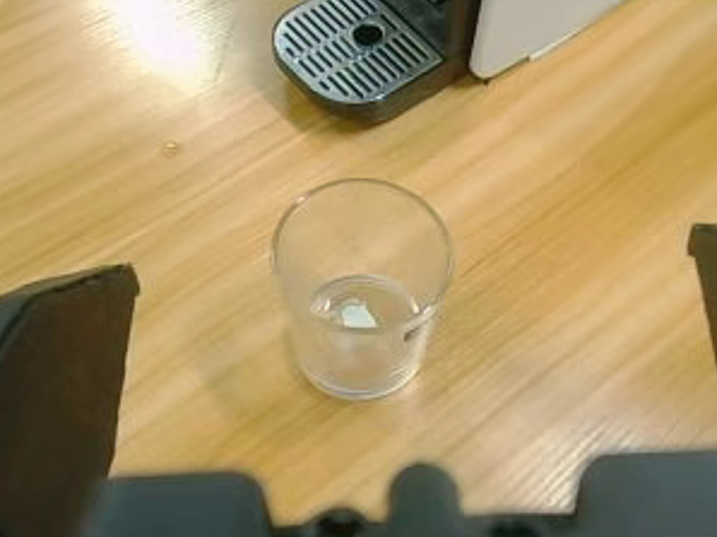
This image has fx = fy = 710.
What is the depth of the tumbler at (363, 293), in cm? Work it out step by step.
Real size ≈ 10.0 cm
Edges: (363, 179), (363, 398)
Size in pixels = 398 - 179 = 219 px
Depth = focal length * real size / size in pixels = 710 * 10.0 / 219 = 32.4 cm
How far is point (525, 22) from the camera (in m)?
0.41
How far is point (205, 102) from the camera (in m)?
0.41
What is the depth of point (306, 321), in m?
0.29
